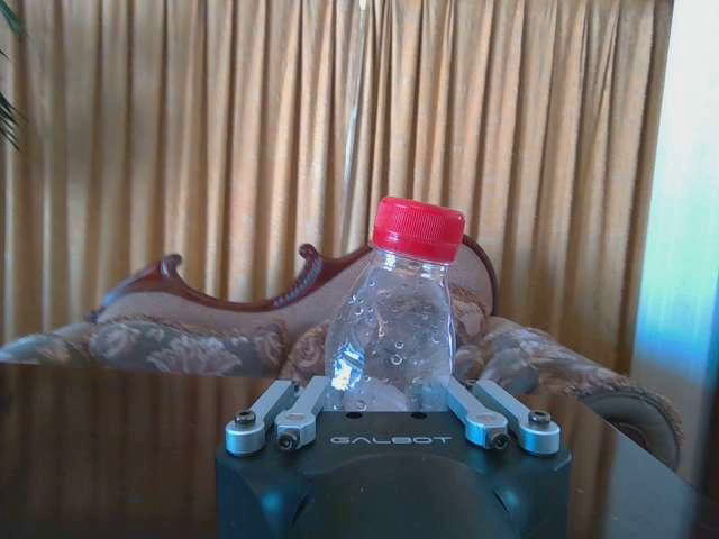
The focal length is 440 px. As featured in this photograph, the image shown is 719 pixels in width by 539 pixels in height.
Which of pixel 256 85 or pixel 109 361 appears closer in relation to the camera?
pixel 109 361

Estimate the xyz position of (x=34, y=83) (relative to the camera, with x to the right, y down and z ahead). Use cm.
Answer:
(-164.0, -97.1, 222.7)

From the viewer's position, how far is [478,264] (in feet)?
5.95

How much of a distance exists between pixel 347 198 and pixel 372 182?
15.8 centimetres

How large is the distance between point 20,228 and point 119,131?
28.78 inches

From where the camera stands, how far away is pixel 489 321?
165.5cm

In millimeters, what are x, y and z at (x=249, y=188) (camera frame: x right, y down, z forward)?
(-549, -445, 2300)

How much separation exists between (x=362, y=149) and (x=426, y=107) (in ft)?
1.36

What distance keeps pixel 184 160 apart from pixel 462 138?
1.47 meters

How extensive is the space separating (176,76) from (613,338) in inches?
107.92

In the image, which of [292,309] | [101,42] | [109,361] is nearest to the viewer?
[109,361]

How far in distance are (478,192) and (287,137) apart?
1061 mm

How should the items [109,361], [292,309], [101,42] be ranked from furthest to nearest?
[101,42] > [292,309] > [109,361]

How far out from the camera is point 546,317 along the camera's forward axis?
241.2cm

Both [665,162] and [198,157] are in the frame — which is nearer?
[665,162]

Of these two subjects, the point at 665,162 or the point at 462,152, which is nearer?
the point at 665,162

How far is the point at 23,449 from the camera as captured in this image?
424 mm

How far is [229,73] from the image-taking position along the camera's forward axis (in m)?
2.25

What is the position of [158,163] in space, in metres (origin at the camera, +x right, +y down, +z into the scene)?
(-1.030, -0.577, 2.298)

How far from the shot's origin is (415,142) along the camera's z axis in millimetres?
2351

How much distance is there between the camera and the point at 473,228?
235.6cm

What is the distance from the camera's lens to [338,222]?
233.5 cm

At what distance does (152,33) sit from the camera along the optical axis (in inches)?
87.70
